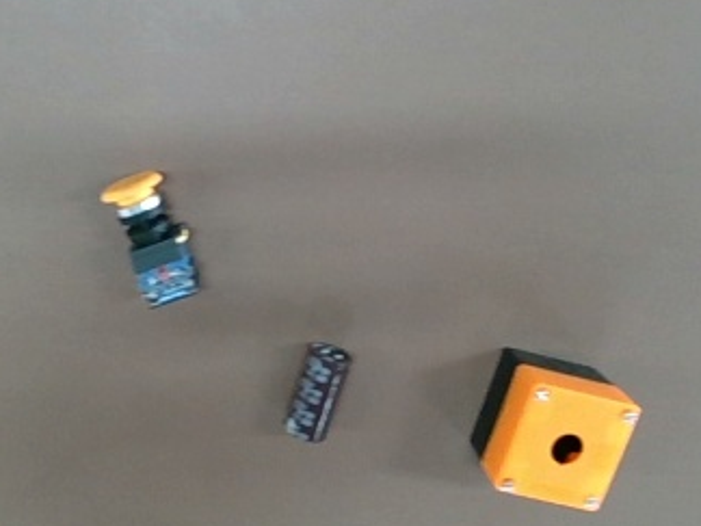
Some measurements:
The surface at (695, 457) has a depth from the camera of 0.639 m.
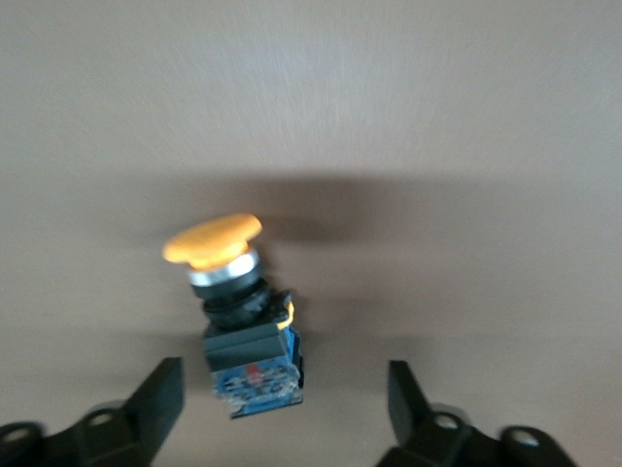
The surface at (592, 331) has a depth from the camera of 0.181 m.
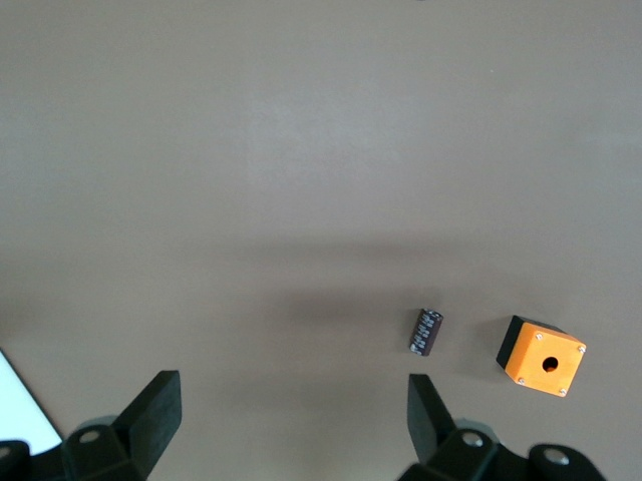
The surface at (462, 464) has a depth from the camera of 0.095 m.
